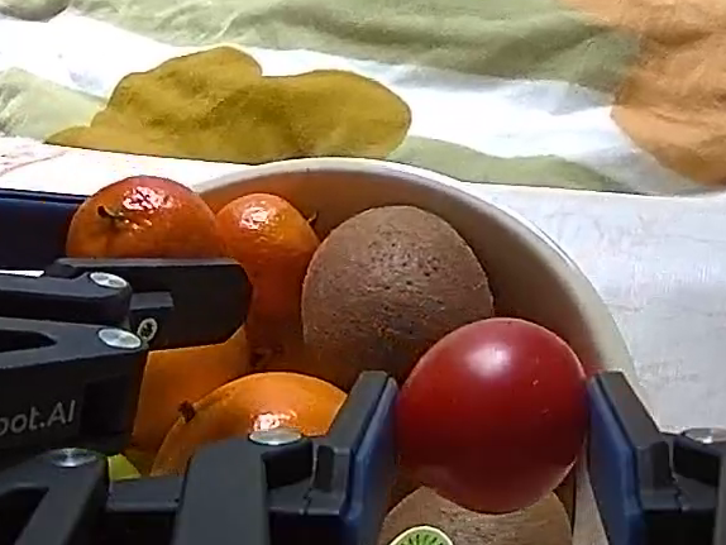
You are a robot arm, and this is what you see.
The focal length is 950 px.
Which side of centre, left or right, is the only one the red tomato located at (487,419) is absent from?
left
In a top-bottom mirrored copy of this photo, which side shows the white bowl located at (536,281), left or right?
right
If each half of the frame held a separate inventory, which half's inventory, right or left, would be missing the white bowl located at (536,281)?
left
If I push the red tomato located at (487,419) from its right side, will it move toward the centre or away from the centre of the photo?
toward the centre
